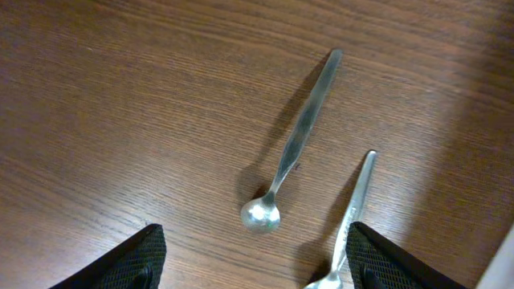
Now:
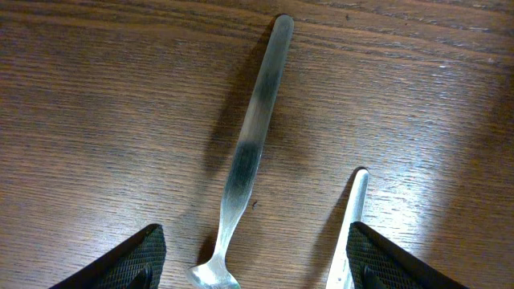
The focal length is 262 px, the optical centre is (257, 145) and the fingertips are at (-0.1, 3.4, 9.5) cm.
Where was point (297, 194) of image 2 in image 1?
[327, 163]
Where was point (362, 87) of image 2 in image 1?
[378, 97]
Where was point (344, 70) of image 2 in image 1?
[367, 85]
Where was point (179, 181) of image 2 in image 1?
[251, 142]
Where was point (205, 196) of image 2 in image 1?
[266, 156]
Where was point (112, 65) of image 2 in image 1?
[231, 63]
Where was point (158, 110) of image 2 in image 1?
[250, 93]
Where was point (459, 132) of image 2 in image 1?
[438, 134]
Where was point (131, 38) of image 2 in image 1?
[246, 50]
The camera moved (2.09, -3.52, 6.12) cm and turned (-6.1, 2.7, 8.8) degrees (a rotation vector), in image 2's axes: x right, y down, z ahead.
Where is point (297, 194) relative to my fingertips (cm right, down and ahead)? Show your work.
Same point in image 1: (327, 163)
Lens distortion: small
Corrected for the turn = (327, 163) rotated by (6.1, -2.7, -8.8) degrees = (314, 125)
Disparity in y = 125 - 194 = -69 px
Pixels from centre = 125 - 145 = -20 px
Depth = (focal length × move down - pixels from centre × move ahead) / disparity = (262 × (-3.52) - (-20) × 6.12) / (-69) = (-922.24 - (-122.4)) / (-69) = -799.84 / (-69) = 11.6 cm
Right of the camera = (x - centre x) × depth / focal length = (297 - 257) × 11.6 / 262 = 1.8 cm
Down from the camera = (y - centre y) × depth / focal length = (194 - 145) × 11.6 / 262 = 2.2 cm
Offset = (right, down, depth) - fingertips = (1.8, 2.2, 11.6) - (-0.1, 3.4, 9.5) = (1.9, -1.2, 2.1) cm
Between the fingers? no
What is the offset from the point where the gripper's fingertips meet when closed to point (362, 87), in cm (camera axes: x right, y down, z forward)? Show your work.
Same point in image 1: (378, 97)
Lens distortion: small
Corrected for the turn = (378, 97) rotated by (6.1, -2.7, -8.8) degrees = (356, 51)
Disparity in y = 51 - 87 = -36 px
Pixels from centre = 51 - 145 = -94 px
Depth = (focal length × move down - pixels from centre × move ahead) / disparity = (262 × (-3.52) - (-94) × 6.12) / (-36) = (-922.24 - (-575.28)) / (-36) = -346.96 / (-36) = 9.6 cm
Right of the camera = (x - centre x) × depth / focal length = (362 - 257) × 9.6 / 262 = 3.8 cm
Down from the camera = (y - centre y) × depth / focal length = (87 - 145) × 9.6 / 262 = -2.1 cm
Offset = (right, down, depth) - fingertips = (3.8, -2.1, 9.6) - (-0.1, 3.4, 9.5) = (3.9, -5.5, 0.1) cm
Between the fingers? no
